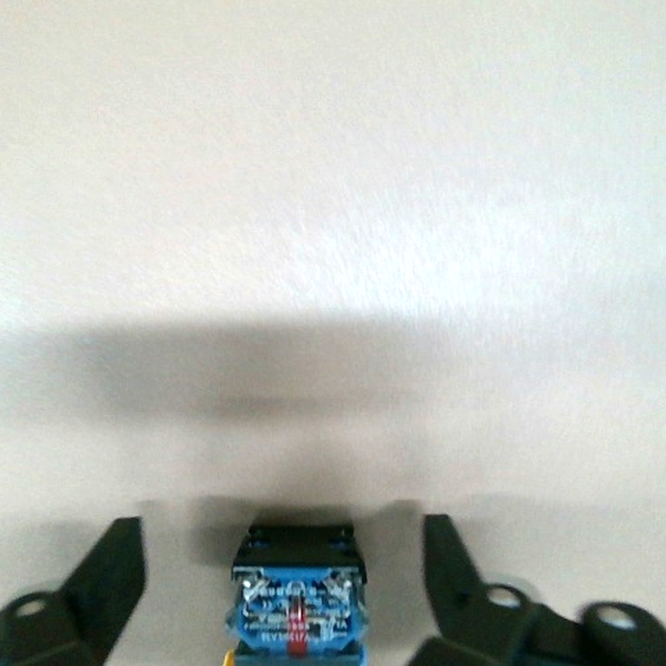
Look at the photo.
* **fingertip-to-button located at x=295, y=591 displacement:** Right 0 centimeters; down 0 centimeters; back 3 centimeters
